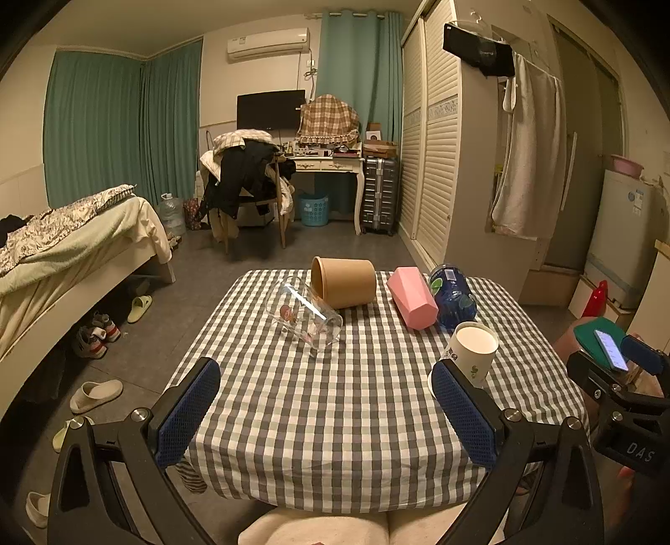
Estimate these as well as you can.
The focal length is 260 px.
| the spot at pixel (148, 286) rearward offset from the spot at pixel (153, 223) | 0.7 feet. |
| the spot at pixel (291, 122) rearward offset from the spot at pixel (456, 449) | 6.7 feet. |
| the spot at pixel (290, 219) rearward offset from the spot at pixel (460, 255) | 4.5 feet. |
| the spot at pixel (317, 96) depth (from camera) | 7.0 feet. |
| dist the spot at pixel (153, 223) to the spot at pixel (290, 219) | 5.1 feet. |
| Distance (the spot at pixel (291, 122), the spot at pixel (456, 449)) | 9.2 feet. |
